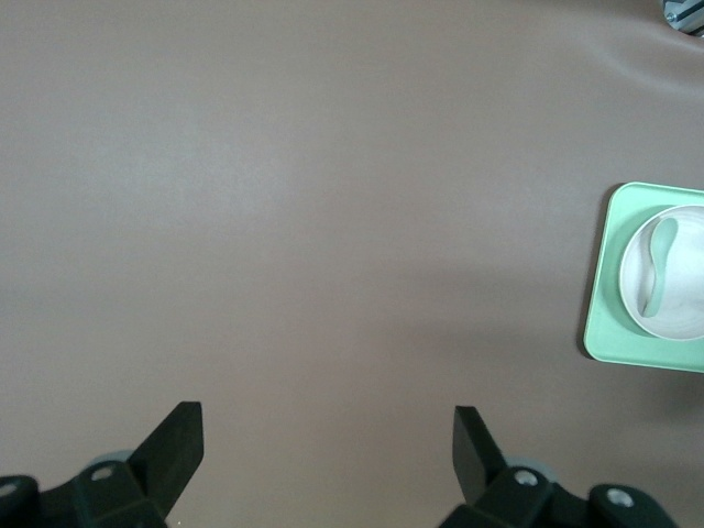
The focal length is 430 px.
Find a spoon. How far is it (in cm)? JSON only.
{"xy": [663, 235], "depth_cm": 60.1}
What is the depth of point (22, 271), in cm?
59.4
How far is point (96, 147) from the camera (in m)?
0.581
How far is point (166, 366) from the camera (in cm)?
61.7
